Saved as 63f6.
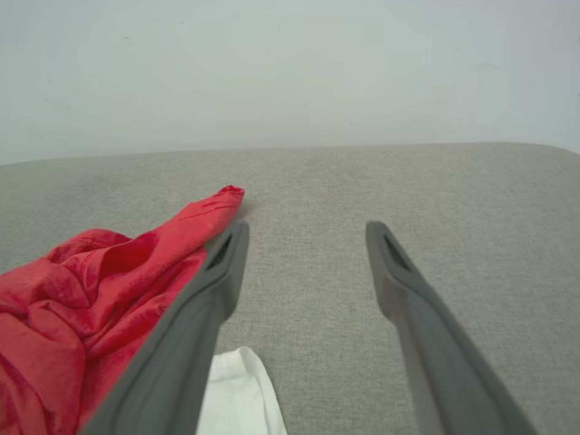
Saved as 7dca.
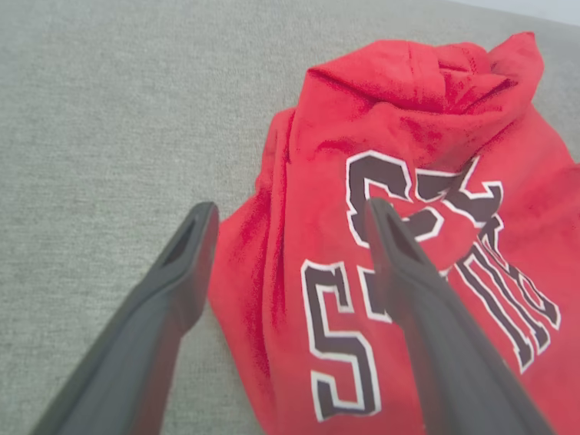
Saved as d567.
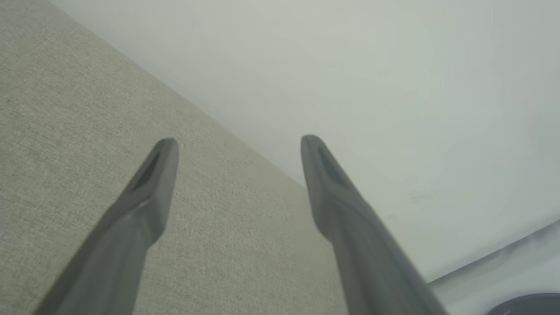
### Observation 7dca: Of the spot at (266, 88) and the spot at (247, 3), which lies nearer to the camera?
the spot at (266, 88)

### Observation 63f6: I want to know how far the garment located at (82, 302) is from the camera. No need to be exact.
246 millimetres

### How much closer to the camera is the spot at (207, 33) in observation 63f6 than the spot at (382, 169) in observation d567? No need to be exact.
309 millimetres

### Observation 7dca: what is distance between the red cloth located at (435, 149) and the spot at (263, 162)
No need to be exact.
104 millimetres

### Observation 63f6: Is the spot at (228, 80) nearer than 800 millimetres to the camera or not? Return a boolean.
true

